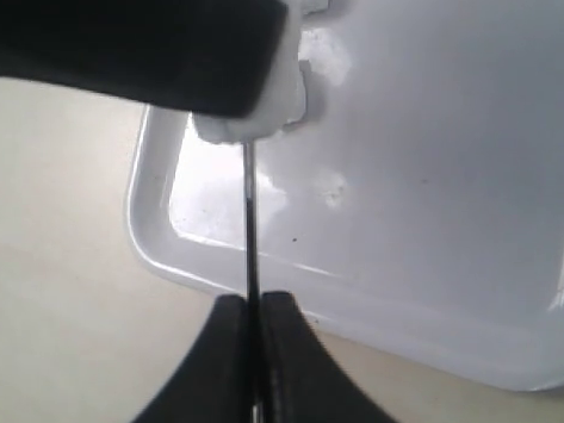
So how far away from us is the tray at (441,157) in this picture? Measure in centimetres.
about 20.6 cm
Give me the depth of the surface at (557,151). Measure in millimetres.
about 188 mm
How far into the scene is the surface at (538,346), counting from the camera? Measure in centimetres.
about 18.3 cm
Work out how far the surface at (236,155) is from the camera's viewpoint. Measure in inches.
about 9.9 in
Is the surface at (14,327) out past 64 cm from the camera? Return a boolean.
false
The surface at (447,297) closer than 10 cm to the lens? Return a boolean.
false
